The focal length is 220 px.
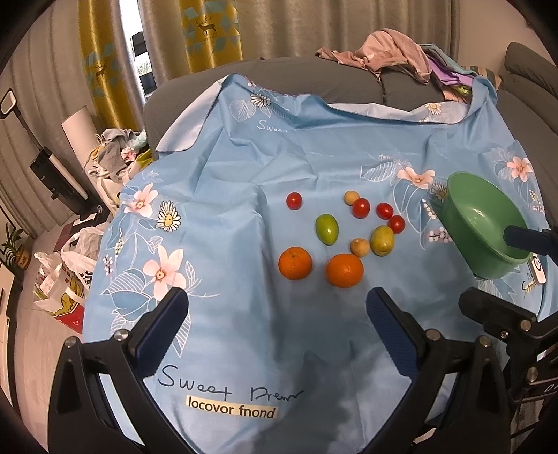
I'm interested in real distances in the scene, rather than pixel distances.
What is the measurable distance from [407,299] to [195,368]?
0.278 m

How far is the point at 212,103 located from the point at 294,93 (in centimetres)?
22.7

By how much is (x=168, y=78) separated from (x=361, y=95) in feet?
2.606

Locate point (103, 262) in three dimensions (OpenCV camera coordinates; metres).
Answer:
(-0.336, 0.064, 0.301)

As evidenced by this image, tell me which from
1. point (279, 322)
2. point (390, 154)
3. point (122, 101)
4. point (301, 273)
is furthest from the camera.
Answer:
point (122, 101)

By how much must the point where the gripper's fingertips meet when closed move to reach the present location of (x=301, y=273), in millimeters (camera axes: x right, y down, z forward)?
(27, 20, 126)

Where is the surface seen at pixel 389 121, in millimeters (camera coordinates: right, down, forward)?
(344, -338, 551)

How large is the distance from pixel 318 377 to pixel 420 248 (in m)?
0.237

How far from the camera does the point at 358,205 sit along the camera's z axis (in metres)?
0.319

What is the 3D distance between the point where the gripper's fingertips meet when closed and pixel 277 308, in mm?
126

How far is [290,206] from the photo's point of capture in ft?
1.141

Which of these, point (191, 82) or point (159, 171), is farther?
point (191, 82)

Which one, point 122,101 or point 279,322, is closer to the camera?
point 279,322

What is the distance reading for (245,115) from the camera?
0.524m

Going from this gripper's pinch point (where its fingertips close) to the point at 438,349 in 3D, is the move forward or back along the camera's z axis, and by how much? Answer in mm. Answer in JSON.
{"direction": "back", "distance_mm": 77}

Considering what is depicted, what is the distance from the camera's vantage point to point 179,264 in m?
0.294

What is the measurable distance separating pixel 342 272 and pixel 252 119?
48.3 centimetres

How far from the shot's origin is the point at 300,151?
1.493 feet

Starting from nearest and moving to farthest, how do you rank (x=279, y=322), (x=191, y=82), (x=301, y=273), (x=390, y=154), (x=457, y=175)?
(x=279, y=322) → (x=301, y=273) → (x=457, y=175) → (x=390, y=154) → (x=191, y=82)

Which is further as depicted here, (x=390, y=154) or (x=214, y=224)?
(x=390, y=154)

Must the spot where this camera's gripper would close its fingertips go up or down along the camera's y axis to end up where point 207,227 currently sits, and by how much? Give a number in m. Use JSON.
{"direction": "up", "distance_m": 0.036}

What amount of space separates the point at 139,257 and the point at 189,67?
3.092 feet

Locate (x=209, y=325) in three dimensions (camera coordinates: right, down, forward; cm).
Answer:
(-8.7, 12.0, 23.5)

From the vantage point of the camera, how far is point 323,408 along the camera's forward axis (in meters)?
0.155

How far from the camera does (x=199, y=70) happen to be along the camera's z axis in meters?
0.757

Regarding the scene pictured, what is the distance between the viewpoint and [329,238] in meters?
0.292

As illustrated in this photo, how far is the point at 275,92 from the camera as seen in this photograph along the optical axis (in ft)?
1.511
